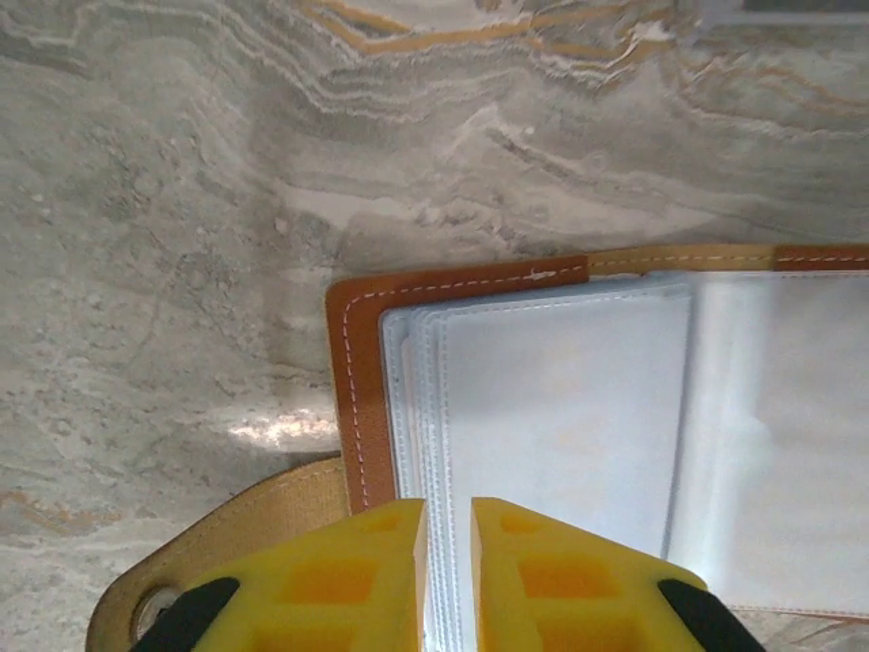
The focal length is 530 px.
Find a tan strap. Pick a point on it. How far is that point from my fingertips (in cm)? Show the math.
Where the fingertips would meet: at (448, 527), depth ≈ 9.3 cm
Tan strap: at (231, 537), depth ≈ 11.8 cm
Forward = object depth - fingertip depth = 11.8 - 9.3 = 2.5 cm
Right of the fingertips ≈ -4.8 cm
Down from the fingertips ≈ 1.2 cm
Total distance = sqrt(forward^2 + right^2 + down^2) = sqrt(2.5^2 + (-4.8)^2 + 1.2^2) = 5.5 cm
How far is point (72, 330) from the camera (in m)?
0.101
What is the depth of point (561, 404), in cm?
11.6
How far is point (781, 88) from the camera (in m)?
0.118
